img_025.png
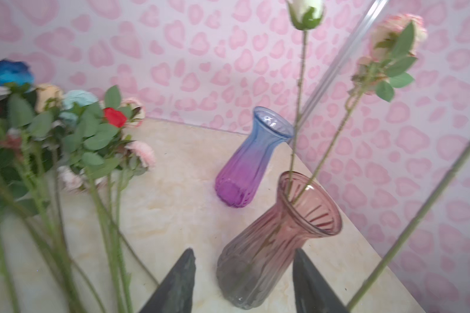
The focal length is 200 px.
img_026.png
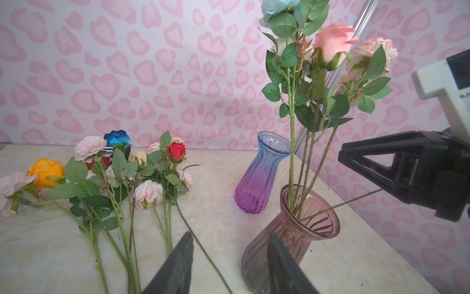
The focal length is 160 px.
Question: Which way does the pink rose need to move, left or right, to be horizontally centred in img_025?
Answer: Left

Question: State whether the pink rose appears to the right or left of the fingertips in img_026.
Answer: Right

